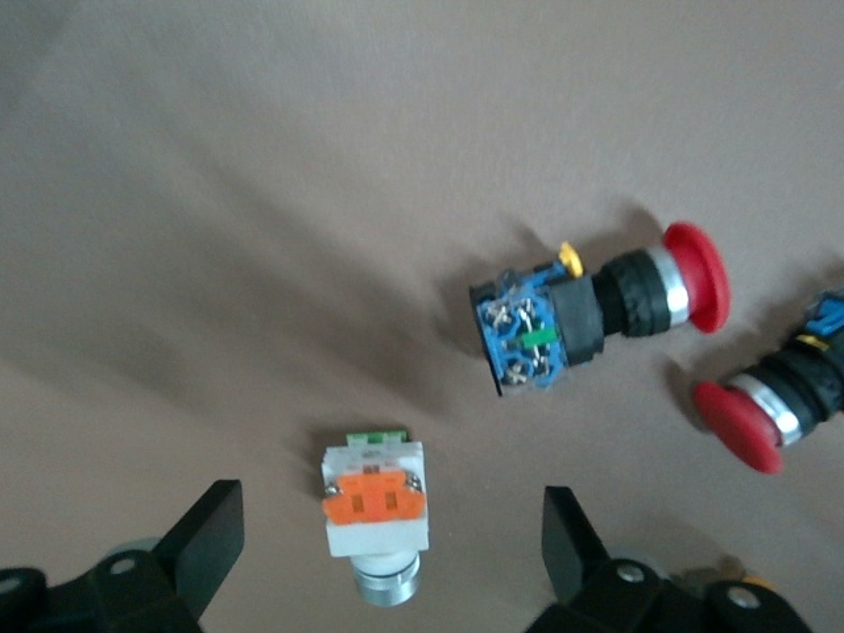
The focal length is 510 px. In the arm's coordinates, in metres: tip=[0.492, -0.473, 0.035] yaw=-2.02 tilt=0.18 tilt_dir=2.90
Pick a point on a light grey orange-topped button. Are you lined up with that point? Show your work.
Light grey orange-topped button: at (376, 507)
Spot straight below the gripper: (394, 495)
Gap right in the picture ≈ -0.007 m
Gap up in the picture ≈ -0.004 m
Picture right, in the arm's axes = (cos(yaw), sin(yaw)) = (cos(-2.02), sin(-2.02)) = (-0.434, -0.901)
Picture up, in the arm's axes = (-sin(yaw), cos(yaw)) = (0.901, -0.434)
Move = gap right × picture right + gap up × picture up = -0.007 × (-0.434, -0.901) + (-0.004) × (0.901, -0.434) = (-0.001, 0.008) m
Target = tip + move = (0.492, -0.473) + (-0.001, 0.008) = (0.491, -0.465) m
Distance to move = √((-0.001)² + 0.008²) = 0.008 m
Lined up (within 0.02 m)? 0.008 < 0.02, so yes
